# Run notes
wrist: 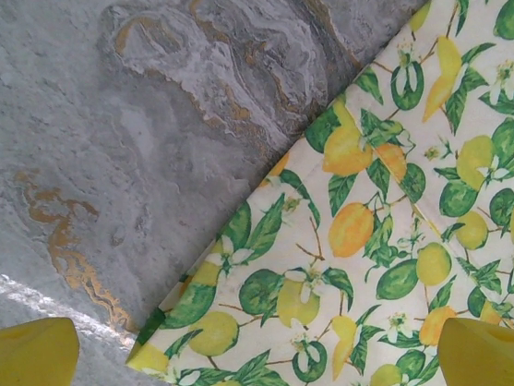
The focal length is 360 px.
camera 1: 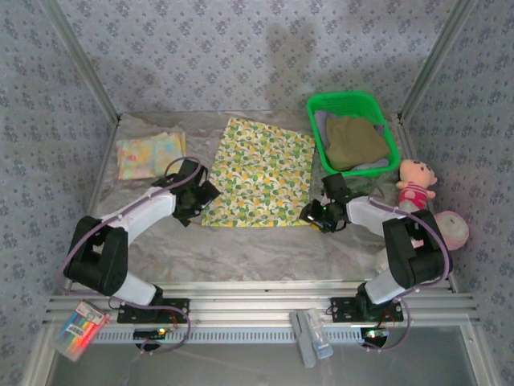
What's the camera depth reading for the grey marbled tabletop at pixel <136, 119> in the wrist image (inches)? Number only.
4.8
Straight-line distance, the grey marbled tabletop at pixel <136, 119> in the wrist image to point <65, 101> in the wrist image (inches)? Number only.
0.9
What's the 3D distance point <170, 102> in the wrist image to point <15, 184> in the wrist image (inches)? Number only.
2.2
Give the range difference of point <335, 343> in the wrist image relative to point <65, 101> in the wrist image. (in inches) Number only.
2.1
